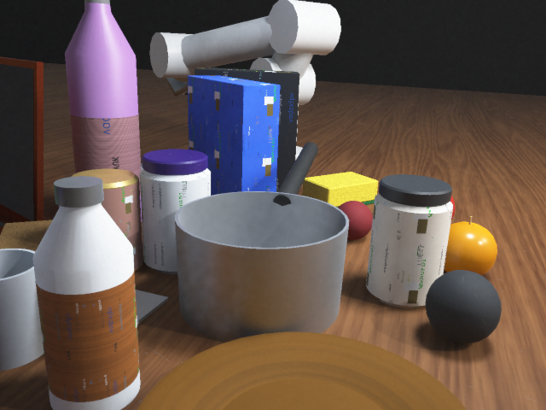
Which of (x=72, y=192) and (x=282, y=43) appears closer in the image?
(x=72, y=192)

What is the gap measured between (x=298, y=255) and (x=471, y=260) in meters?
0.245

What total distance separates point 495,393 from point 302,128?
4.244ft

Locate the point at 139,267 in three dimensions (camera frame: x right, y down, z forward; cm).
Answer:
(-15.3, 7.2, 58.4)

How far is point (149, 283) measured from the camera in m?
0.558

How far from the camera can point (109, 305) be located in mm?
340

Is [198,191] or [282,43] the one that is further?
[282,43]

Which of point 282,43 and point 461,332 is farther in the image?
point 282,43

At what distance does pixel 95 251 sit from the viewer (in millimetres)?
330

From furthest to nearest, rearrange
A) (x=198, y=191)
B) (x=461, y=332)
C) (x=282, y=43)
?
(x=282, y=43)
(x=198, y=191)
(x=461, y=332)

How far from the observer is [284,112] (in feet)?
2.794

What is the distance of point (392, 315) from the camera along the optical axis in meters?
0.505

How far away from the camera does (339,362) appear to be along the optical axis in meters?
0.410

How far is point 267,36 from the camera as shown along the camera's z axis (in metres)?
0.990

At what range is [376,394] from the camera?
380 millimetres

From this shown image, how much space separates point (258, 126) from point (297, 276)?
310 mm

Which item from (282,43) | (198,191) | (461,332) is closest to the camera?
(461,332)

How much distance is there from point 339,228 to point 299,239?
0.231 feet

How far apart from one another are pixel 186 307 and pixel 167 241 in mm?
109

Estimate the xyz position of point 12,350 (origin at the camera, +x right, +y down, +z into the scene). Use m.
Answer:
(-0.206, 0.115, 0.406)

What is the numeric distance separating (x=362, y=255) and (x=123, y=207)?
30.2 centimetres

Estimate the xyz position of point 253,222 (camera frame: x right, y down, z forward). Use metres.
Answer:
(-0.022, 0.020, 0.584)

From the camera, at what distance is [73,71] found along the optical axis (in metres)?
0.645
